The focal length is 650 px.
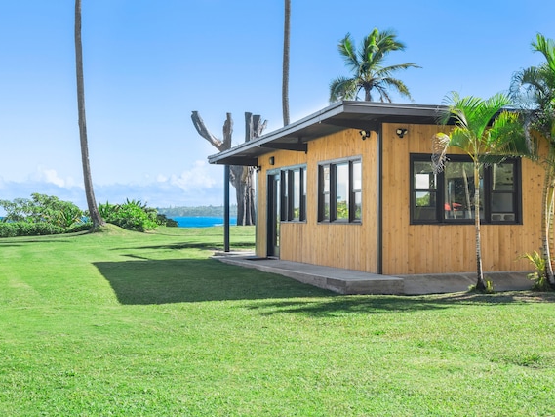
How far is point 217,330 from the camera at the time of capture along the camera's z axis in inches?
270

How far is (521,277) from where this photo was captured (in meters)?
11.6

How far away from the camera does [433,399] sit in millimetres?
4337

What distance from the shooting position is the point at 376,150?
11.0m

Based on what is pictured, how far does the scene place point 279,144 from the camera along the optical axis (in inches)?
555

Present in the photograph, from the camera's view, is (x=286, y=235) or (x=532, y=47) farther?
(x=286, y=235)

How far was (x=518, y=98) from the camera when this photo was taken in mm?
10310

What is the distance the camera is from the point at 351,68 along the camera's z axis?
28.6m

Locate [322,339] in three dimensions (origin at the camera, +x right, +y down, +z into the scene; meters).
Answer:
(0.44, 1.29, 6.39)

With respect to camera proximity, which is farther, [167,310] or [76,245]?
[76,245]

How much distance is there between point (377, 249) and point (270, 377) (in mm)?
6347

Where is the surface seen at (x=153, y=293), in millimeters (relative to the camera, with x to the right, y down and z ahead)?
(-1921, 1316, 10045)

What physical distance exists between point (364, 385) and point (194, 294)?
5546mm

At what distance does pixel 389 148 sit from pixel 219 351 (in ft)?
20.1

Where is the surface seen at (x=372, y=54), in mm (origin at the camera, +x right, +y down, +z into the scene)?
(4133, -6732, 28223)

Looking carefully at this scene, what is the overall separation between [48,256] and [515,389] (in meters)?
15.7

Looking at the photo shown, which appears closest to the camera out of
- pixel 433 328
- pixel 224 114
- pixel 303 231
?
pixel 433 328

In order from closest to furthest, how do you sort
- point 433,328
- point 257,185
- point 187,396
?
point 187,396 < point 433,328 < point 257,185

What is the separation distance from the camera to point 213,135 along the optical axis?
35.1 m

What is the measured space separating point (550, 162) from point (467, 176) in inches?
59.0

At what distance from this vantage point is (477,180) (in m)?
9.92

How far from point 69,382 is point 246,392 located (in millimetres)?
1358

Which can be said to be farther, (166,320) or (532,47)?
(532,47)
